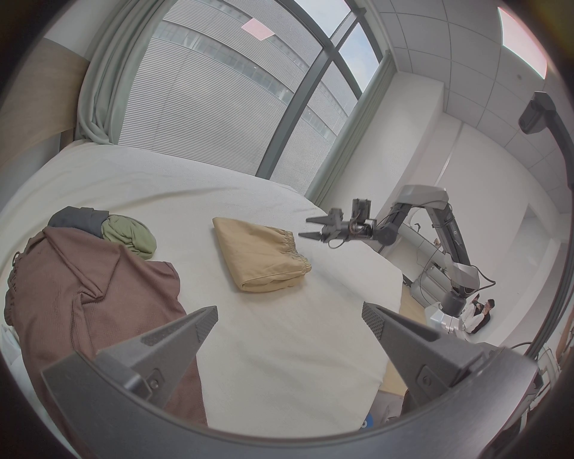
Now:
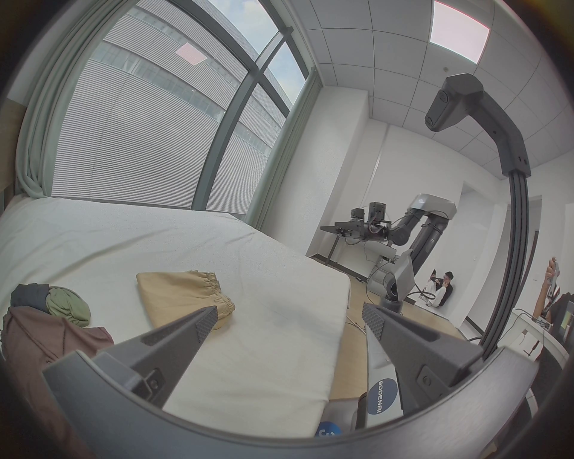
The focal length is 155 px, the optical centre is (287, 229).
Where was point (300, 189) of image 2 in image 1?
[365, 175]
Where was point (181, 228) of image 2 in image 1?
[250, 190]
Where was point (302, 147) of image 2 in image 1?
[372, 131]
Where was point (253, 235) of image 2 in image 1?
[315, 210]
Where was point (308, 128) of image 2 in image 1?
[380, 113]
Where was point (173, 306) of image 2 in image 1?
[254, 253]
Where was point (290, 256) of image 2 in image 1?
hidden
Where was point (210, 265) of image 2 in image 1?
[281, 226]
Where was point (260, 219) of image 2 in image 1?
[319, 198]
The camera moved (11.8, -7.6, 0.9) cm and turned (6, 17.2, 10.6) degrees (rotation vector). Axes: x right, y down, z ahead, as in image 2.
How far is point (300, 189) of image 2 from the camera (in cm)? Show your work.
Same point in image 1: (365, 175)
Lens distortion: too large to triangulate
Depth by eye ≈ 217.9 cm
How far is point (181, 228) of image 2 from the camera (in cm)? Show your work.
Same point in image 1: (250, 190)
Lens distortion: too large to triangulate
Depth by eye ≈ 84.1 cm
